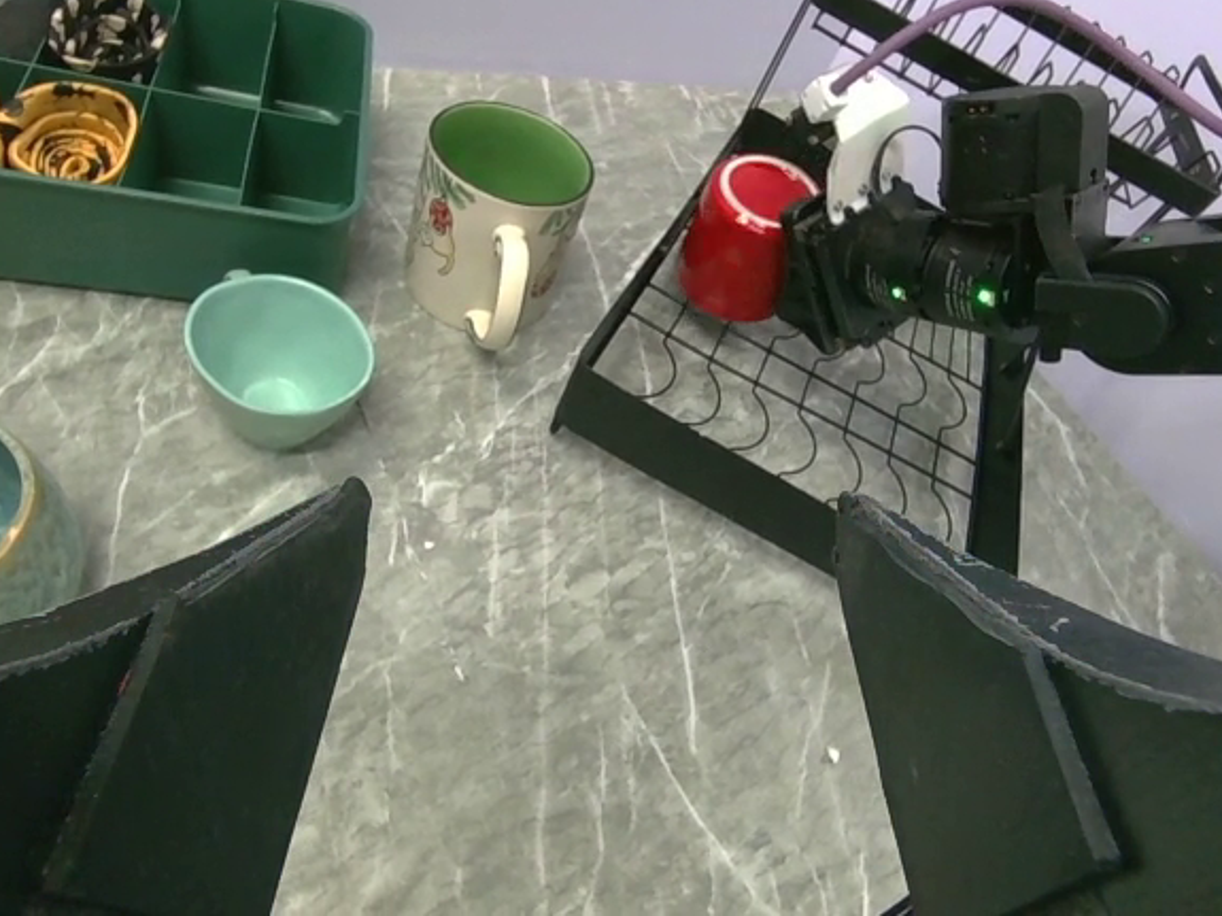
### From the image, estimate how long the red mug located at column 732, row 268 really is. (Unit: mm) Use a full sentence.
The physical length of the red mug located at column 732, row 268 comes to roughly 109 mm.

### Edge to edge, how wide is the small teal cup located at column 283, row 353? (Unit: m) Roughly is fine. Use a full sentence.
The width of the small teal cup located at column 283, row 353 is 0.09 m.

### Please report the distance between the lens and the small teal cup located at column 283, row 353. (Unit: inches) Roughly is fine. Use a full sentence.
In camera coordinates, the small teal cup located at column 283, row 353 has a depth of 18 in.

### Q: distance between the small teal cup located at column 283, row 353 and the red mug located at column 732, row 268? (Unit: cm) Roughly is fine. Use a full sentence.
The distance from the small teal cup located at column 283, row 353 to the red mug located at column 732, row 268 is 28 cm.

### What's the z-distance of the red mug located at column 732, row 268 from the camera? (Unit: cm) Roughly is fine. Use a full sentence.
Seen from the camera, the red mug located at column 732, row 268 lies at a depth of 54 cm.

